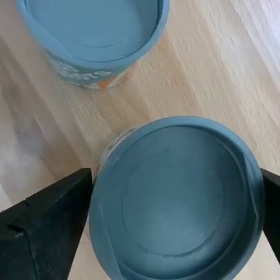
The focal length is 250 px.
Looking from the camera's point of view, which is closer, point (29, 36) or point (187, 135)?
point (187, 135)

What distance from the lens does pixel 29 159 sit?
0.20 m

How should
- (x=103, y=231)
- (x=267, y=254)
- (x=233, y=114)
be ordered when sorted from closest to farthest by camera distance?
(x=103, y=231) → (x=233, y=114) → (x=267, y=254)

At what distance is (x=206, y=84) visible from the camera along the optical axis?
17.9 cm

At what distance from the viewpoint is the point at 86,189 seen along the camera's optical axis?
0.327 feet

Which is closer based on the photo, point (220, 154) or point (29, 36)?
point (220, 154)

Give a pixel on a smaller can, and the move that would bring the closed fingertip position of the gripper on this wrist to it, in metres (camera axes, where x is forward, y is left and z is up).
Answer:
(90,32), offset (-0.001, 0.037, 0.064)

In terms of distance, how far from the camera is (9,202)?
19.7 cm

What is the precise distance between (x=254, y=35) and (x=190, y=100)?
73 millimetres

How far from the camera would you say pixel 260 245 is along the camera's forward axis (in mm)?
235

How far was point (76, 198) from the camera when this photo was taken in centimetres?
9.0

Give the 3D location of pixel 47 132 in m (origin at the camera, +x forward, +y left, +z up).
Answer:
(0.202, 0.071, 0.006)

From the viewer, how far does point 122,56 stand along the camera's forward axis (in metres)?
0.11

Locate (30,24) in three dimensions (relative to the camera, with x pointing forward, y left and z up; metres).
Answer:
(0.100, 0.042, 0.045)

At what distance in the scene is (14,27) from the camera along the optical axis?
0.20 meters

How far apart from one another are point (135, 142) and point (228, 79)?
0.12 metres

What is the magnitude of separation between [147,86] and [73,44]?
0.237ft

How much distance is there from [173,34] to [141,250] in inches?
5.55
